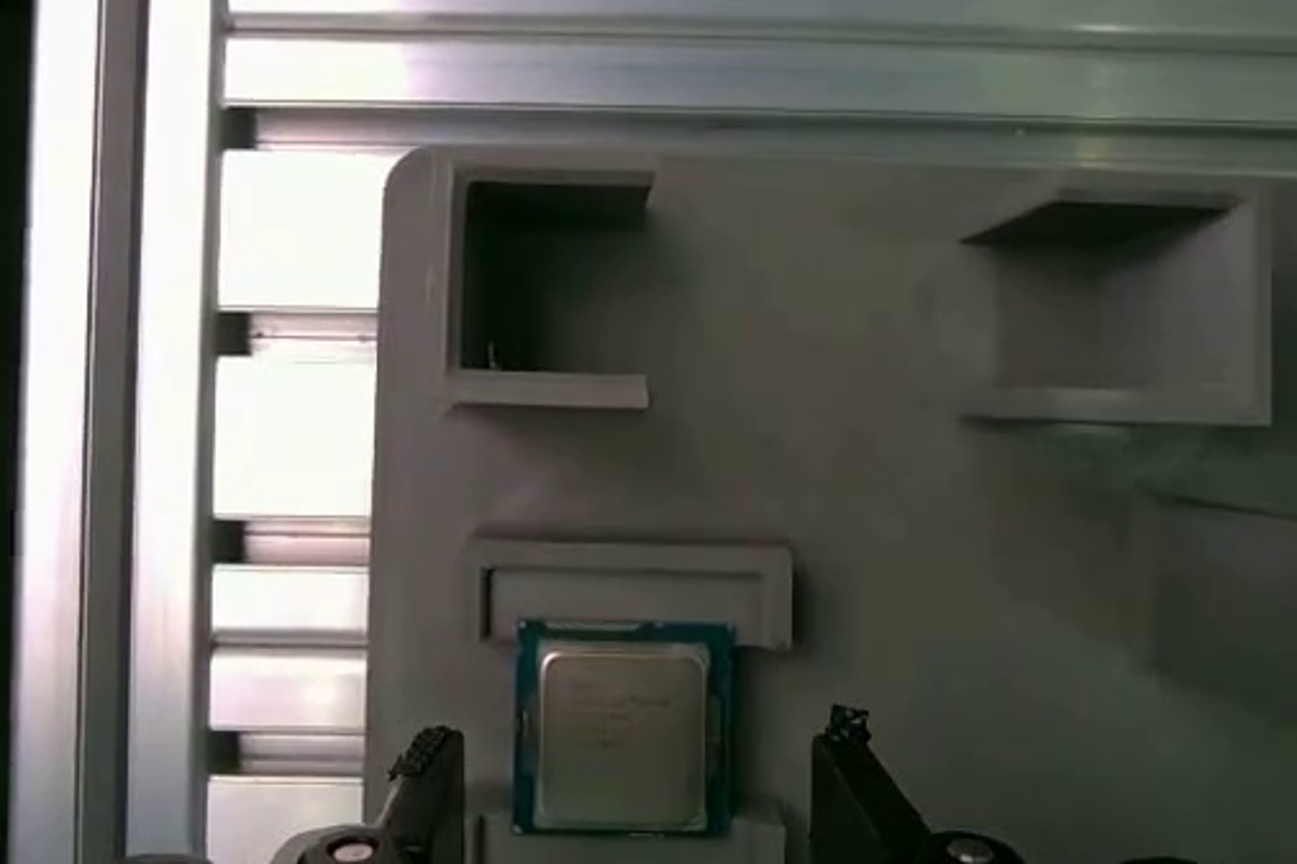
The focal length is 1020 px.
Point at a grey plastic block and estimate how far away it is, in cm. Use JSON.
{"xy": [526, 580], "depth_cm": 17.9}
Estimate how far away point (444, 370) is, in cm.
15.0
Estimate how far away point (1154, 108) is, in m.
0.20
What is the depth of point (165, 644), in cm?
19.5
